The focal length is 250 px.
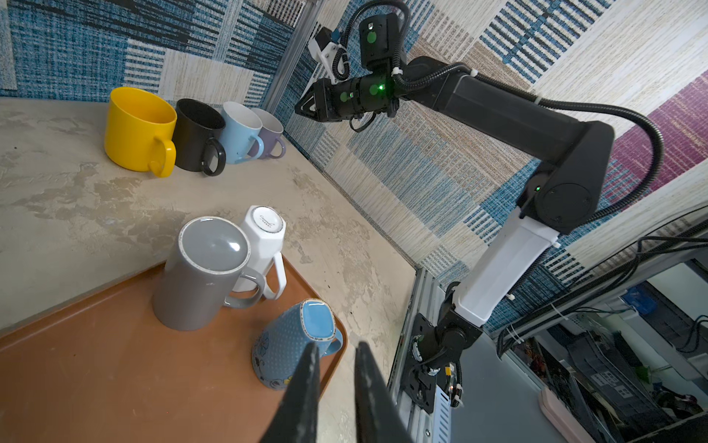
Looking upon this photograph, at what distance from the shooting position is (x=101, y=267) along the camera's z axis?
30.0cm

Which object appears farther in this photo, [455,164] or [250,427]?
[455,164]

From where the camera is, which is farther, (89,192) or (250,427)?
(89,192)

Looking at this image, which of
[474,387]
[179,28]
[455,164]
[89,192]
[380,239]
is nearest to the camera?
[89,192]

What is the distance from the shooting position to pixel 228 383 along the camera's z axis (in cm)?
29.8

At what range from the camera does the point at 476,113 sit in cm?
35.6

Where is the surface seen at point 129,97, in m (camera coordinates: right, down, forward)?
(-0.322, -0.166, 0.379)

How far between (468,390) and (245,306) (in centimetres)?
51.6

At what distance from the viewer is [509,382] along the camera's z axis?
654 mm

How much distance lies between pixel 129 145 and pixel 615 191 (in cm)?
95.3

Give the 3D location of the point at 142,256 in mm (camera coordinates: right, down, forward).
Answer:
(-266, 53, 335)

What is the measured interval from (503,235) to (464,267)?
389mm

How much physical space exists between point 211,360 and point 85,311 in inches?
5.48

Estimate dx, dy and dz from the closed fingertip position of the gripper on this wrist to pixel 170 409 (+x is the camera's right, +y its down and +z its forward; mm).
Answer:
(-173, 137, 160)

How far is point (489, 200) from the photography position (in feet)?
2.165

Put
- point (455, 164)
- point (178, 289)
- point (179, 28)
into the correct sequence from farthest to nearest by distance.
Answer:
point (455, 164) > point (179, 28) > point (178, 289)

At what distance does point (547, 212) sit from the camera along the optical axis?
0.334 meters

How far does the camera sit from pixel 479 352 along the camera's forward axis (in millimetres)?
664

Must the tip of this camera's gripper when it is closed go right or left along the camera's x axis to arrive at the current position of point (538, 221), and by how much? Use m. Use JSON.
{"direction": "right", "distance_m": 0.282}

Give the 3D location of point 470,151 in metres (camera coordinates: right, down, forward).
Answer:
(0.341, -0.153, 0.647)

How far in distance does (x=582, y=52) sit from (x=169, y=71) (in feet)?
2.882

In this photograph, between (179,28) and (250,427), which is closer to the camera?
(250,427)

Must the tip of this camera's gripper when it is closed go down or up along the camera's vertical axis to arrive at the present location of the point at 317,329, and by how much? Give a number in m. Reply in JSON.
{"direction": "down", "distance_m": 0.076}

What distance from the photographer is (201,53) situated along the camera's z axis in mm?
581

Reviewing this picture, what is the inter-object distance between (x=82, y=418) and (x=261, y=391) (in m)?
0.163

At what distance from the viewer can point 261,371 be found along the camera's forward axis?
31.2 centimetres

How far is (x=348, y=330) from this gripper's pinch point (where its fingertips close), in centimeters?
39.5
